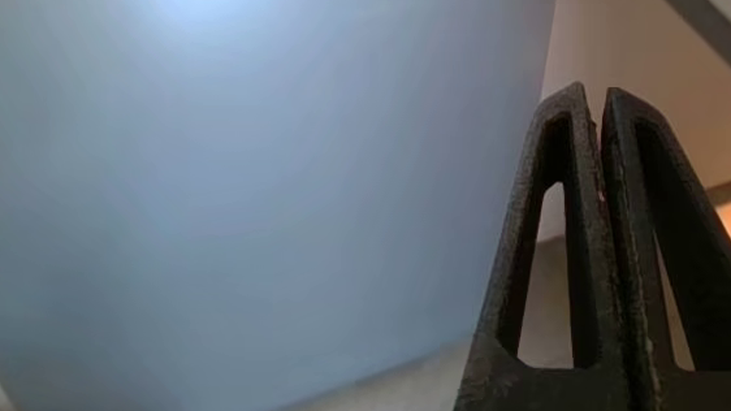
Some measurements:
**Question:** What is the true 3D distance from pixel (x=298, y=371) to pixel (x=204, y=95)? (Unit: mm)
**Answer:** Somewhere around 508 mm.

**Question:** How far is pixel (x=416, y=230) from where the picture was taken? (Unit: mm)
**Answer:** I'd say 1024 mm.

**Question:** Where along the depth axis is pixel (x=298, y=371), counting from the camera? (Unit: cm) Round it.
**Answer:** Roughly 117 cm from the viewpoint.

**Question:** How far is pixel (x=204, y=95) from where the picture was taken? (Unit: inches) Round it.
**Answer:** I'd estimate 30 in.

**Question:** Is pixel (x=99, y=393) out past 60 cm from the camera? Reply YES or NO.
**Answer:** YES

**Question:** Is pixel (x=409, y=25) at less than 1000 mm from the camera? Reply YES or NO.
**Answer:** YES

